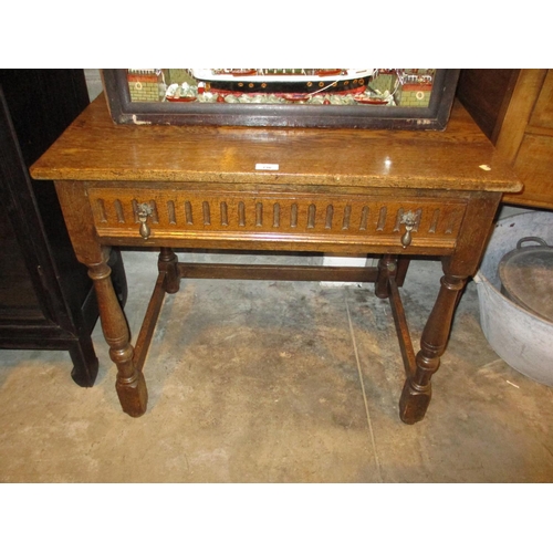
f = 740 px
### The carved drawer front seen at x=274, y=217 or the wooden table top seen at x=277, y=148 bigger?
The wooden table top

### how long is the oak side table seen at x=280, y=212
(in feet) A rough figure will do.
Approximately 3 ft

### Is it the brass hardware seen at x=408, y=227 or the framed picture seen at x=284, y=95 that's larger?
The framed picture

